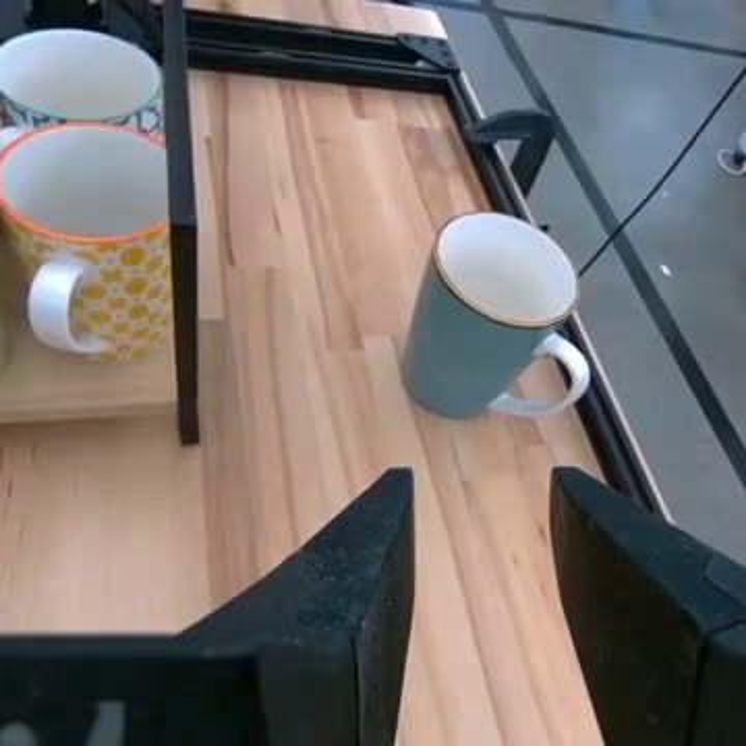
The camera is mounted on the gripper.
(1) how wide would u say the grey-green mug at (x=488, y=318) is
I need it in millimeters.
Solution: Around 104 millimeters across.
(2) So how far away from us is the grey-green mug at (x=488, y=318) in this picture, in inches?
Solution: That's 15.1 inches.
